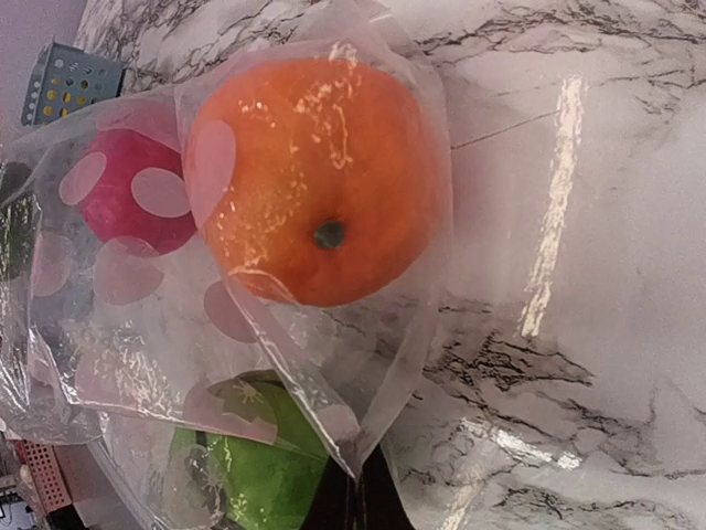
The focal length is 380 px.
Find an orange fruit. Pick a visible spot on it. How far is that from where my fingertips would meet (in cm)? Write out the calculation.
Where the fingertips would meet: pixel (348, 455), depth ≈ 9.4 cm
Orange fruit: pixel (327, 210), depth ≈ 8.1 cm
Forward = object depth − fingertip depth = 8.1 − 9.4 = -1.3 cm
Right of the fingertips ≈ -0.5 cm
Down from the fingertips ≈ -6.3 cm
Straight-line distance = √(forward² + right² + down²) = √((-1.3)² + (-0.5)² + (-6.3)²) = 6.5 cm
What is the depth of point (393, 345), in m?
0.126
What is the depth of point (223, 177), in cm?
8.4
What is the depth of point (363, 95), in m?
0.080
